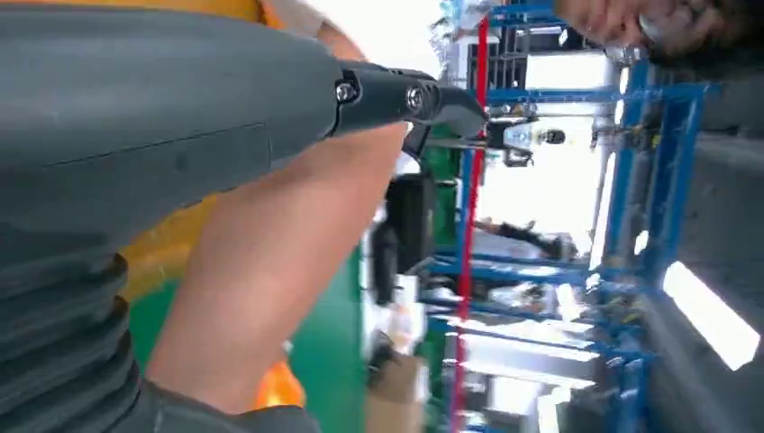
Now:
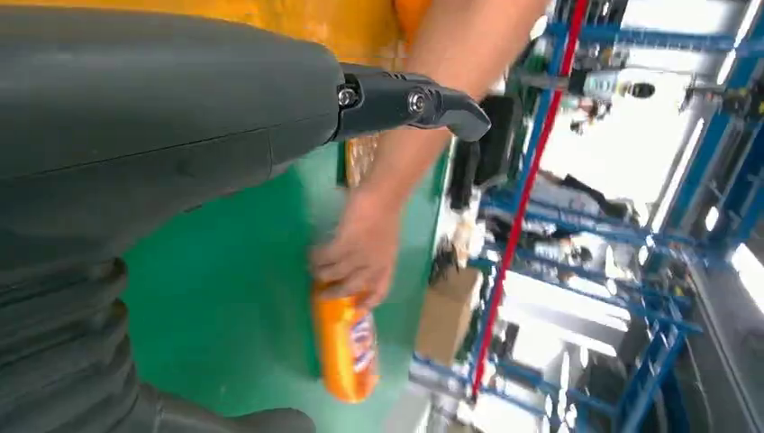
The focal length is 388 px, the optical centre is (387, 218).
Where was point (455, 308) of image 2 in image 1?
[400, 410]
